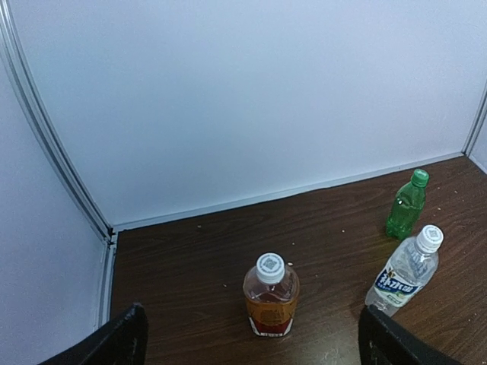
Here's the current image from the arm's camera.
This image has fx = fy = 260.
If a tool must reach the white cap at <271, 269> from the side not facing the small green bottle at <408, 205>, is that left or right, from the camera's view?
left

Dragging the mouse pointer from the white cap at <271, 269> to the small green bottle at <408, 205> in this image, which way would it move, right or left?
right

If the photo were read like a map with north at the top, which of the small green bottle at <408, 205> or the white cap at <271, 269> would be further south?
the white cap

Suppose a laser rangefinder on the camera measures both. Which reflection returns sooner, the small green bottle at <408, 205> or the white cap at <271, 269>?
the white cap

